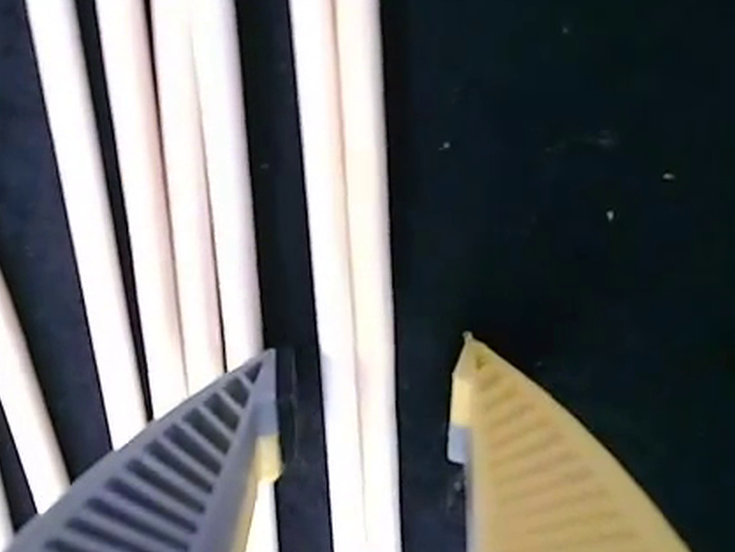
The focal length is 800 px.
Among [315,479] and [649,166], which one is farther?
[315,479]

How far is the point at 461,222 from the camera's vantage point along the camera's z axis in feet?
0.377

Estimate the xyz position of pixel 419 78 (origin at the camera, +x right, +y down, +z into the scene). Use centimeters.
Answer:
(0.7, -2.7, 10.8)

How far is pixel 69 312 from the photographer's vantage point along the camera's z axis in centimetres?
12.2

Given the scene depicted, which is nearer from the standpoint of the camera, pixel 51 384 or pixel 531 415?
pixel 531 415

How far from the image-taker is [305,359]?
0.406 ft

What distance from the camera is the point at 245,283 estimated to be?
117 millimetres

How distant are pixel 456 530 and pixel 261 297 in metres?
0.050

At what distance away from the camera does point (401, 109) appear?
0.359ft

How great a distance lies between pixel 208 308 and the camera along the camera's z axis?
0.393ft

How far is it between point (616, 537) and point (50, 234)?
0.087 metres

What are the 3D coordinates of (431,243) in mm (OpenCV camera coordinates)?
(9, -5, 116)

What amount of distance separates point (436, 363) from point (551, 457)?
2.9cm

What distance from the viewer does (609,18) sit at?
0.104 m

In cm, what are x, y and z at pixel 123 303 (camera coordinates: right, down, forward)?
(-3.7, 0.4, 12.1)

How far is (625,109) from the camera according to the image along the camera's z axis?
0.108m

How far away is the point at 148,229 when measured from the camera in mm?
116

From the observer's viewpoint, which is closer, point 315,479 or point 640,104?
point 640,104

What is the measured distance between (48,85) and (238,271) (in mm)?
37

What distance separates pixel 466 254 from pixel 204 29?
0.158 feet

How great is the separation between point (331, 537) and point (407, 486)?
0.053 feet
